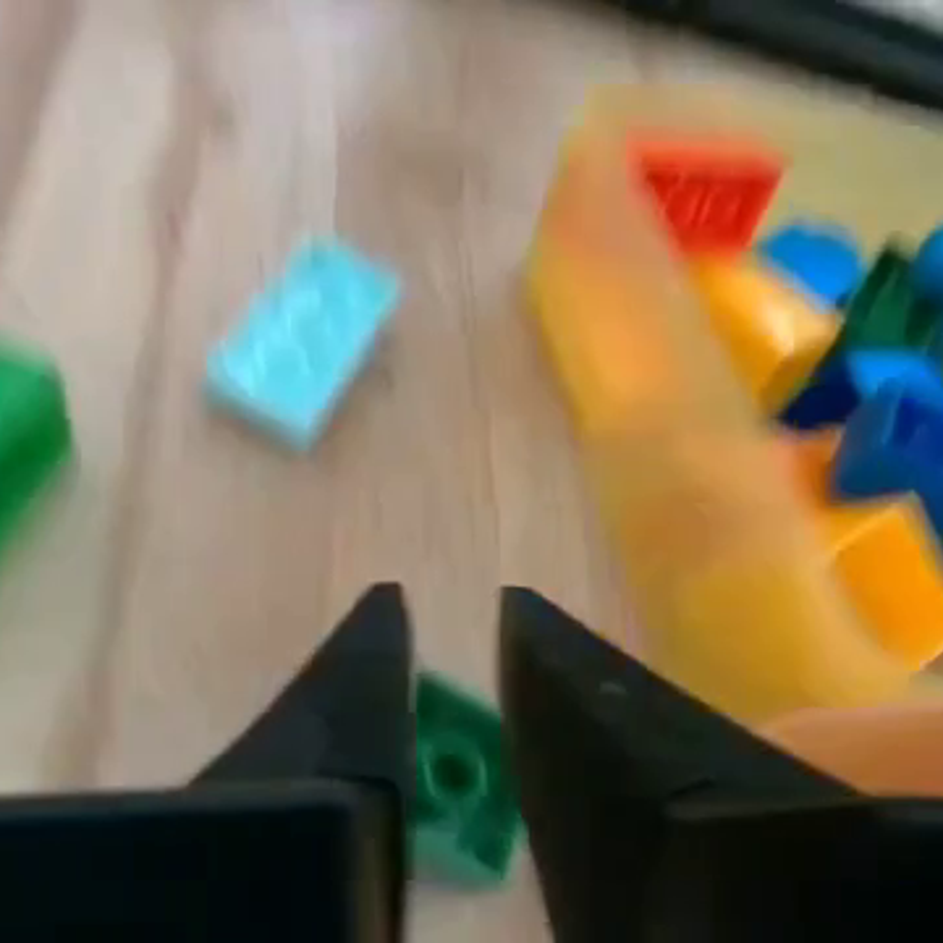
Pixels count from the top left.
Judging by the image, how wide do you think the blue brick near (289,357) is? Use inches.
1.3

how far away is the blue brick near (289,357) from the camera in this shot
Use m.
0.222

